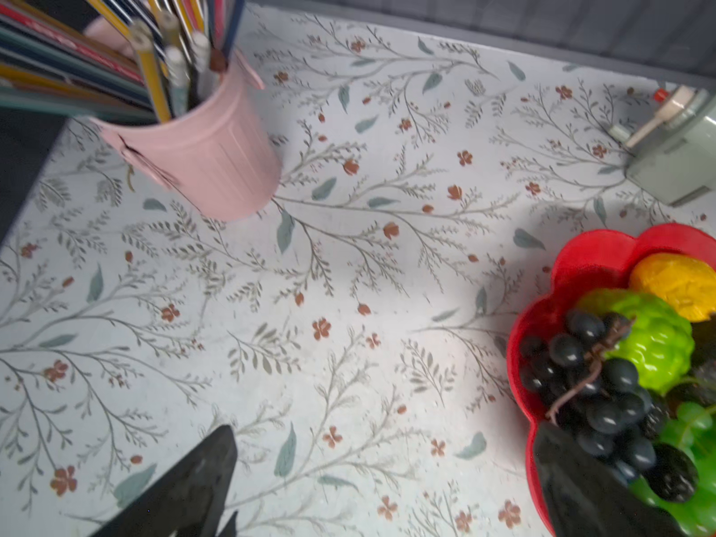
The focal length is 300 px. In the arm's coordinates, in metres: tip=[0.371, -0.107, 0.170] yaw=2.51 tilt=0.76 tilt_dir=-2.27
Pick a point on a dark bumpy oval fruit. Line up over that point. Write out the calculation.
Dark bumpy oval fruit: at (674, 476)
Spot straight below the gripper: (368, 395)
Gap right in the image ~ 0.181 m
Gap up in the image ~ -0.039 m
Image right, in the arm's axes = (cos(yaw), sin(yaw)) = (cos(2.51), sin(2.51)) = (-0.807, 0.590)
Image up, in the arm's axes = (-sin(yaw), cos(yaw)) = (-0.590, -0.807)
Move = gap right * image right + gap up * image up = 0.181 * (-0.807, 0.590) + (-0.039) * (-0.590, -0.807) = (-0.123, 0.138) m
Target = tip + move = (0.371, -0.107) + (-0.123, 0.138) = (0.248, 0.031) m
Length of the move = sqrt((-0.123)**2 + 0.138**2) = 0.185 m
Lined up already (within 0.02 m)? 0.185 >= 0.02, so no
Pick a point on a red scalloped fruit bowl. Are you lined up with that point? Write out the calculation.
Red scalloped fruit bowl: at (596, 260)
Spot straight below the gripper: (368, 395)
Gap right in the image ~ 0.188 m
Gap up in the image ~ 0.099 m
Image right, in the arm's axes = (cos(yaw), sin(yaw)) = (cos(2.51), sin(2.51)) = (-0.807, 0.590)
Image up, in the arm's axes = (-sin(yaw), cos(yaw)) = (-0.590, -0.807)
Move = gap right * image right + gap up * image up = 0.188 * (-0.807, 0.590) + 0.099 * (-0.590, -0.807) = (-0.210, 0.031) m
Target = tip + move = (0.371, -0.107) + (-0.210, 0.031) = (0.161, -0.076) m
Length of the move = sqrt((-0.210)**2 + 0.031**2) = 0.212 m
Lined up (within 0.02 m)? 0.212 >= 0.02, so no
